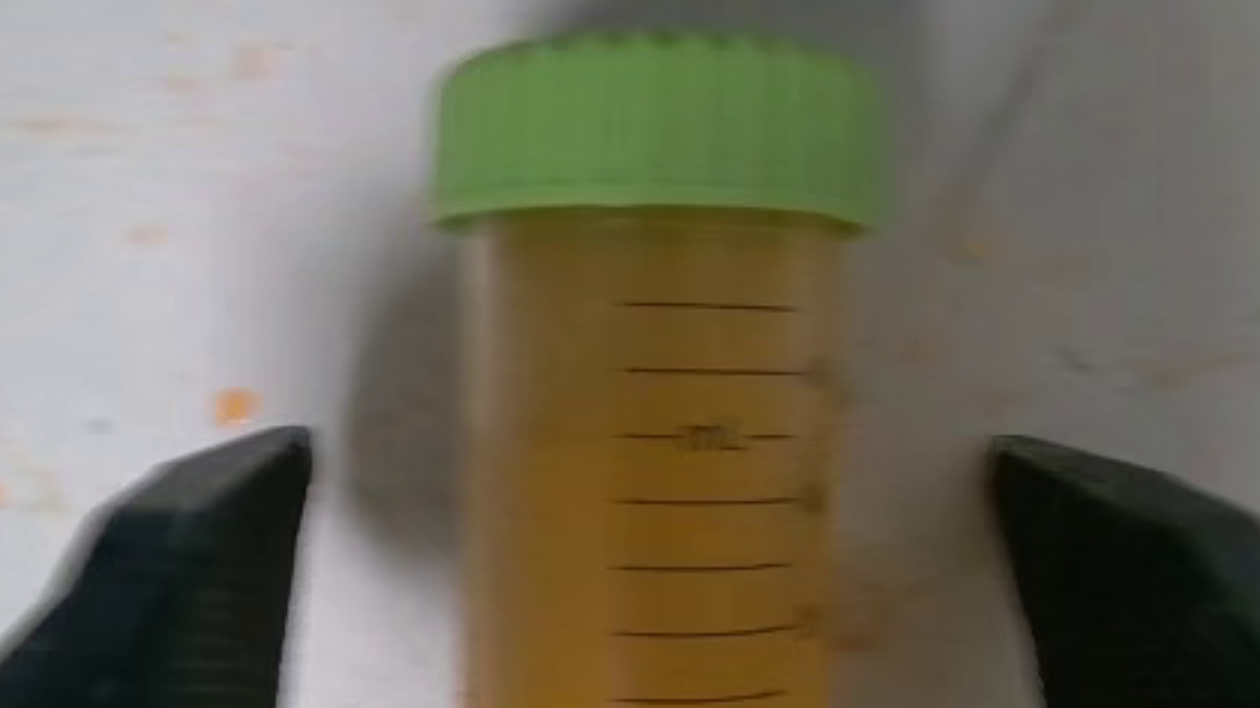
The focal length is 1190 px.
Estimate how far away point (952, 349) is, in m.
0.10
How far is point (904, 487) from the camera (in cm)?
10.4
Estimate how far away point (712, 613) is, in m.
0.09
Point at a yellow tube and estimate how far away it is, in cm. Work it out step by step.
Position in the image: (649, 349)
Edge pixels: (470, 655), (821, 662)
Span in pixels = √((821 - 470)² + (662 - 655)²) = 351 px
Real span ≈ 2.7 cm
Distance from the camera = focal length · real span / span in pixels = 1190 · 2.7 / 351 = 9.2 cm
